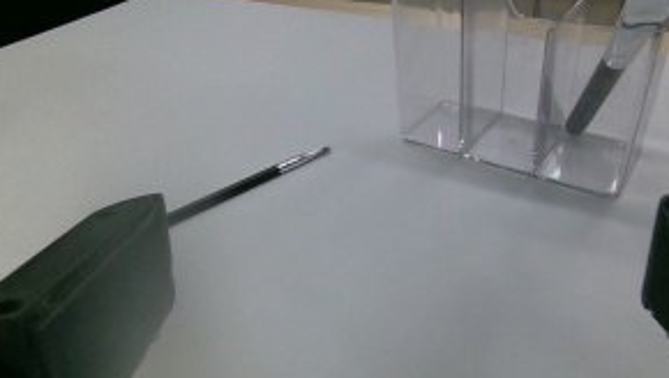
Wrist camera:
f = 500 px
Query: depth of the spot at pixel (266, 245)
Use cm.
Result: The spot at pixel (266, 245) appears at a camera distance of 24.8 cm.
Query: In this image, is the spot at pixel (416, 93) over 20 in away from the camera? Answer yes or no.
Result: No.
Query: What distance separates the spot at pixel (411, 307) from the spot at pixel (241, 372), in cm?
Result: The segment joining the spot at pixel (411, 307) and the spot at pixel (241, 372) has a length of 7.1 cm.
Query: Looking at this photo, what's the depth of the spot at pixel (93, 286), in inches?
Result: Seen from the camera, the spot at pixel (93, 286) lies at a depth of 2.7 in.
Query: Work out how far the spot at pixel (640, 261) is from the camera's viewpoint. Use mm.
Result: From the viewpoint of this photo, the spot at pixel (640, 261) is 205 mm away.
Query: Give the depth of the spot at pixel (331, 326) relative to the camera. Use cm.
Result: From the viewpoint of this photo, the spot at pixel (331, 326) is 20.4 cm away.
